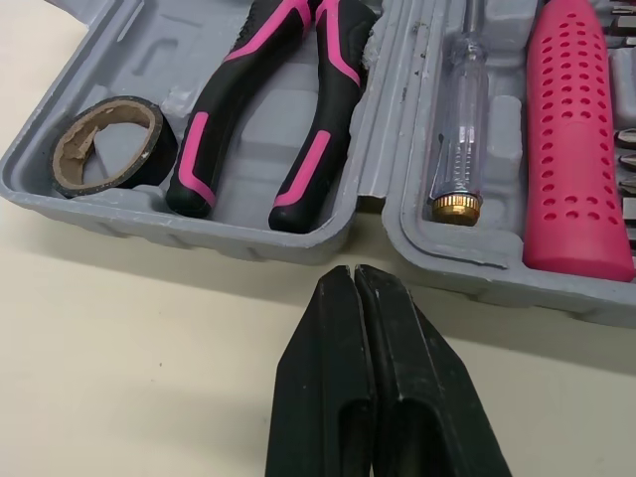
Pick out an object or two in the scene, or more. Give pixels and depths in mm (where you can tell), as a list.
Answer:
- clear screwdriver (462, 130)
- tape roll (105, 144): 140 mm

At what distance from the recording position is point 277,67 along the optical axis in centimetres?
14.5

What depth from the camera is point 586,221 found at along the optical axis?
0.092 meters

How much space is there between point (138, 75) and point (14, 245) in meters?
0.079

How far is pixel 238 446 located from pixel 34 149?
11.9 centimetres

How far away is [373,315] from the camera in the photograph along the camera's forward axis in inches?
2.88

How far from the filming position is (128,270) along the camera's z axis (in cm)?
12.3

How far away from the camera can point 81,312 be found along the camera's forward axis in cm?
11.8

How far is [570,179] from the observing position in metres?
0.099

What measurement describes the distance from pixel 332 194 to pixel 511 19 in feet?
0.292

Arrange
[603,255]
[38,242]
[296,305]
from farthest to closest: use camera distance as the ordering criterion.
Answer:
[38,242] → [296,305] → [603,255]

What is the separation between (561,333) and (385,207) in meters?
0.055

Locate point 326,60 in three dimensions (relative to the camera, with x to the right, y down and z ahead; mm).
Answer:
(3, -60, 130)

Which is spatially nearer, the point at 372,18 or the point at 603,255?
the point at 603,255

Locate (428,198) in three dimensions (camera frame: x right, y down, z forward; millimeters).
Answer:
(31, -11, 108)

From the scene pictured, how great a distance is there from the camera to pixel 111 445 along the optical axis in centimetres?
10.1

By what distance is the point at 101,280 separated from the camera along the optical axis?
12.2 cm

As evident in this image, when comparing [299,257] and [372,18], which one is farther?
[372,18]
